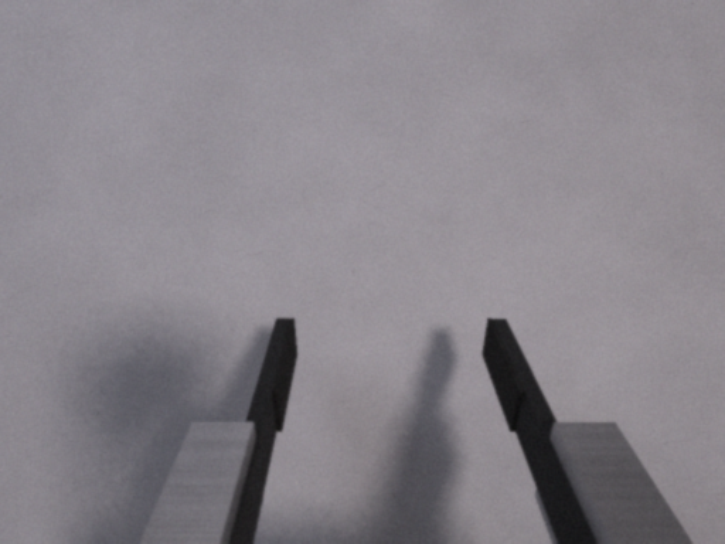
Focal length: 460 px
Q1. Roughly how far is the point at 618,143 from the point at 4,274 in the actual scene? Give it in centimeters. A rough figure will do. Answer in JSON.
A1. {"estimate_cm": 28}

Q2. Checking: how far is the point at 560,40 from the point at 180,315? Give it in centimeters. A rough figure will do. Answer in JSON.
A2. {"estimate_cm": 23}

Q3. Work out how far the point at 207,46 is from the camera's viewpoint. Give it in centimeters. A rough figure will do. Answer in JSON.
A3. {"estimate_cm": 22}

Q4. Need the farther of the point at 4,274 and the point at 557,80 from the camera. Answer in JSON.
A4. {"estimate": "point at 557,80"}

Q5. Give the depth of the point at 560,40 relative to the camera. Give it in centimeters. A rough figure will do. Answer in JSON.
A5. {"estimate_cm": 23}

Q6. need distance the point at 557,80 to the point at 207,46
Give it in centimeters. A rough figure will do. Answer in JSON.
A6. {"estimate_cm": 17}

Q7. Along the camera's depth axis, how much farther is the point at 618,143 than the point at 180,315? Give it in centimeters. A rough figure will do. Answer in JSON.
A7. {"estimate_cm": 3}

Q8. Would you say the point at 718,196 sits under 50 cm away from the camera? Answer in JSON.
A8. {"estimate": true}

